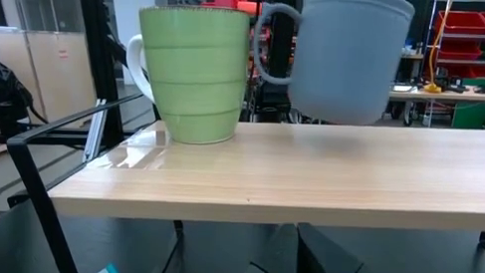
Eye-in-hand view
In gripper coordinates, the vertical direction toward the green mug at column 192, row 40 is up.
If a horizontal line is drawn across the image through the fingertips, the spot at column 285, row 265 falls below it.
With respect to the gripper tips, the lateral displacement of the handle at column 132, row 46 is 13 centimeters to the left.
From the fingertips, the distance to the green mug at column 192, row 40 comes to 19 centimeters.
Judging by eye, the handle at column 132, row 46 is 29 centimeters from the camera.
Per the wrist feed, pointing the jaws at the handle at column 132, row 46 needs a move up.
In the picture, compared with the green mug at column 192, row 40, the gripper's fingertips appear lower.
